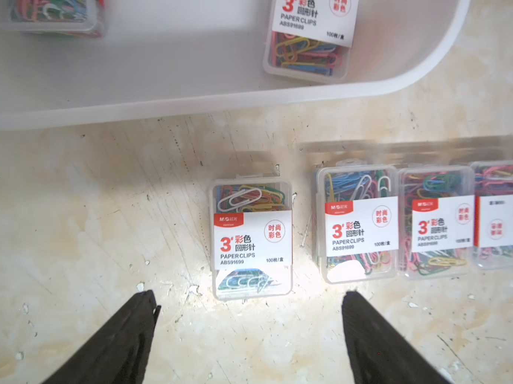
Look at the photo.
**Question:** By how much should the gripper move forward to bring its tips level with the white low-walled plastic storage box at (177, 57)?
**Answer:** 10.8 cm.

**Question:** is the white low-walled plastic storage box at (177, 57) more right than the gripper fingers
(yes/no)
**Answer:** No.

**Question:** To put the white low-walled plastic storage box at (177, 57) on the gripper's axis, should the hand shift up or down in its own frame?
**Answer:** Up.

